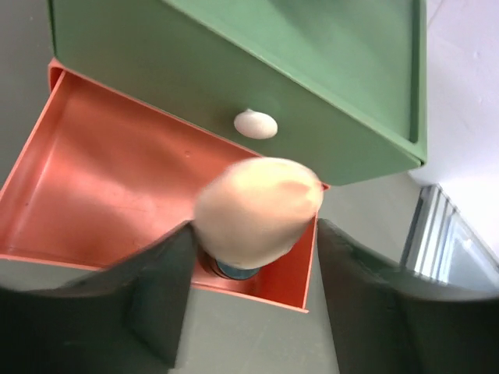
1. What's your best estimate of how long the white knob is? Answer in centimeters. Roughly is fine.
Around 2 cm
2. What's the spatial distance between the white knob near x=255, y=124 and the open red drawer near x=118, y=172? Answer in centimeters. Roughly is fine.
Around 12 cm
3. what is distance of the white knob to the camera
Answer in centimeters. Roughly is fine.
Around 15 cm
